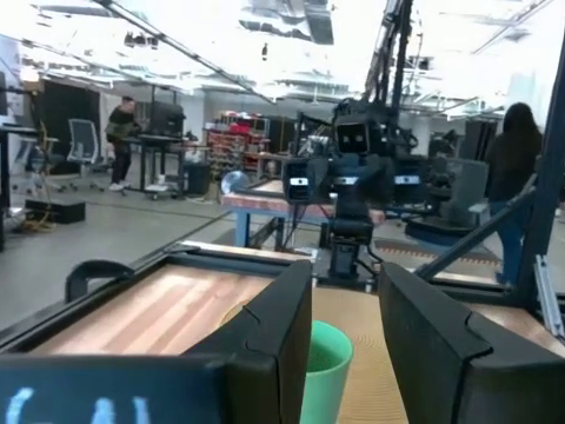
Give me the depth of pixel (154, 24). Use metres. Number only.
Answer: 5.58
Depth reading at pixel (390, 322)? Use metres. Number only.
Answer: 0.09
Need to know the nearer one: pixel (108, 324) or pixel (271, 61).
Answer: pixel (108, 324)
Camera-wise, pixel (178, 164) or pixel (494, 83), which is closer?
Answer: pixel (494, 83)
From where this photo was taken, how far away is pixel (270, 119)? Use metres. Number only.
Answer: 5.66
